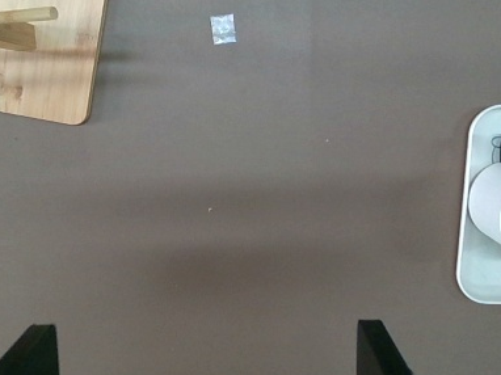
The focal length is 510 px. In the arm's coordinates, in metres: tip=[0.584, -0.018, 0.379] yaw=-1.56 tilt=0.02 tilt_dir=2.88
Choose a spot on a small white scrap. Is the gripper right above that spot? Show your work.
Small white scrap: at (222, 25)
Where the gripper would land: (236, 159)
Offset right in the picture ≈ -0.012 m
Offset up in the picture ≈ 0.143 m
Picture right, in the arm's axes = (cos(yaw), sin(yaw)) = (cos(-1.56), sin(-1.56)) = (0.011, -1.000)
Picture up, in the arm's axes = (-sin(yaw), cos(yaw)) = (1.000, 0.011)
Move = offset right * picture right + offset up * picture up = -0.012 * (0.011, -1.000) + 0.143 * (1.000, 0.011) = (0.143, 0.014) m
Goal = tip + move = (0.584, -0.018) + (0.143, 0.014) = (0.727, -0.004) m
Distance to move = sqrt(0.143^2 + 0.014^2) = 0.144 m
Lined up (within 0.02 m)? 0.144 >= 0.02, so no
